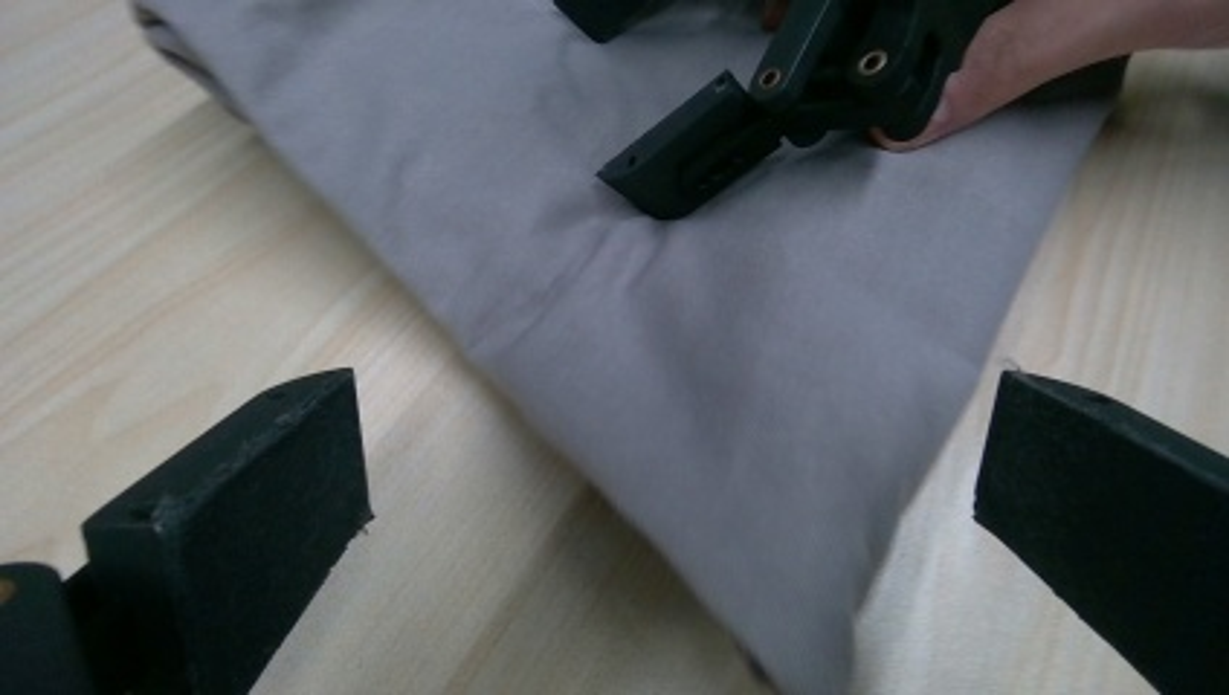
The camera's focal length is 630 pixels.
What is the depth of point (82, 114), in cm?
19.7
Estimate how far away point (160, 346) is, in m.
0.152
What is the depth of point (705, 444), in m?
0.128
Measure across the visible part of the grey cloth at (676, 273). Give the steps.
Real size: about 22.0 cm
Edges: (151, 36), (965, 403)
Size in pixels = sqrt((965 - 151)^2 + (403 - 36)^2) = 893 px
